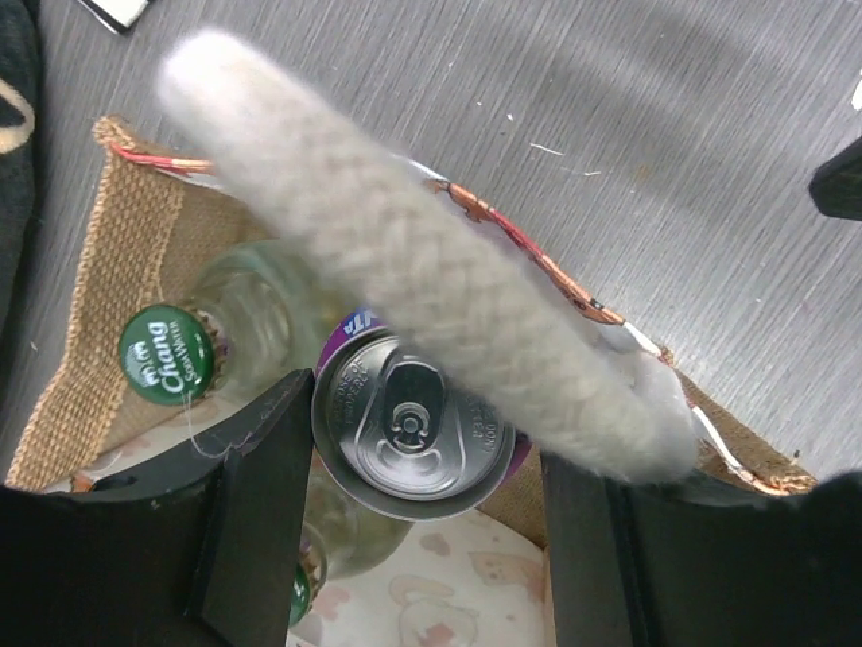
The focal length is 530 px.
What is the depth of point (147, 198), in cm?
16.0
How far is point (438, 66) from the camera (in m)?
0.274
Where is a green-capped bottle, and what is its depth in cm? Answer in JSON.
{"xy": [256, 320], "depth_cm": 16.3}
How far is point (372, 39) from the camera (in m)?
0.277
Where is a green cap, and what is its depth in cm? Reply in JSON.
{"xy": [166, 347], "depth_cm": 13.2}
